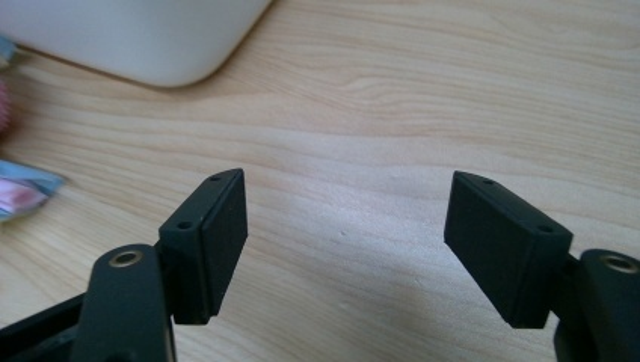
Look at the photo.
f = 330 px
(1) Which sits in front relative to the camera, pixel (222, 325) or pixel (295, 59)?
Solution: Pixel (222, 325).
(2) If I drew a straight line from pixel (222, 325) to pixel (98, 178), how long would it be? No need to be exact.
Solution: Approx. 9 centimeters.
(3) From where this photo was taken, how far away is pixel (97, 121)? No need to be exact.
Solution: Approx. 17 centimeters.
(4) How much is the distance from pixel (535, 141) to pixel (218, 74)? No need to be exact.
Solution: Approx. 16 centimeters.
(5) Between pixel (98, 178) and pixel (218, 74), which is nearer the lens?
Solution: Pixel (98, 178).
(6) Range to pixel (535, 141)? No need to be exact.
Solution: Approx. 15 centimeters.
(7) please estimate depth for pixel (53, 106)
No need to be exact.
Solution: Approx. 18 centimeters.
